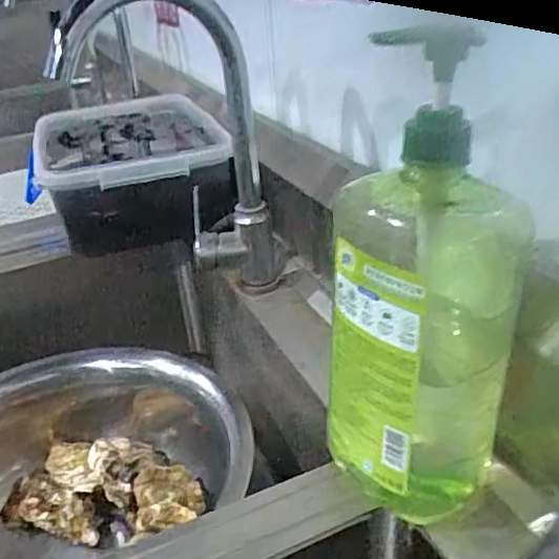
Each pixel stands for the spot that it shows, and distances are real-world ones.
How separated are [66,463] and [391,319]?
55.6 cm

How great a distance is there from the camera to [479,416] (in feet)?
1.285

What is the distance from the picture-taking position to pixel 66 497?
70.5 centimetres

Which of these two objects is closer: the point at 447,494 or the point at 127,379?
the point at 447,494

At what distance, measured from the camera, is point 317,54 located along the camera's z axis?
747 mm

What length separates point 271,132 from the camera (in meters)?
0.803

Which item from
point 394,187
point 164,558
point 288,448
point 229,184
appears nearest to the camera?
point 394,187

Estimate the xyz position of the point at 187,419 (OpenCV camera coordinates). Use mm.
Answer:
(-129, 197, 831)

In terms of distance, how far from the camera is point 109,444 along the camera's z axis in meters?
0.737

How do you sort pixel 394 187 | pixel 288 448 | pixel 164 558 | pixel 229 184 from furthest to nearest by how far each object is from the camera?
pixel 229 184 → pixel 288 448 → pixel 164 558 → pixel 394 187

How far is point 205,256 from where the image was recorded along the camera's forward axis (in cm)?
65.6

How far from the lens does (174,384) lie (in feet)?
2.473

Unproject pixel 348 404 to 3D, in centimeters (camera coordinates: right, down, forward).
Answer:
(4.5, 8.2, 38.9)

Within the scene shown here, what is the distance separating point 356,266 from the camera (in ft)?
1.125

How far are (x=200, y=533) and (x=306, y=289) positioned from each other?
0.318 meters

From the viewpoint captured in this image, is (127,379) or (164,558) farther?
(127,379)

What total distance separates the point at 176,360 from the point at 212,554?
1.301 ft

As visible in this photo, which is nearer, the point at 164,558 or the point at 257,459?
the point at 164,558

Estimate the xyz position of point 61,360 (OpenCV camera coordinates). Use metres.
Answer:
(-0.285, 0.107, 0.773)

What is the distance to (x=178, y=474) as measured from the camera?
2.231ft

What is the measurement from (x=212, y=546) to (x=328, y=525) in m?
0.077

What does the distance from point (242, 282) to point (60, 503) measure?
0.343 metres

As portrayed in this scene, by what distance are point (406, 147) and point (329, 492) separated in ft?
0.774
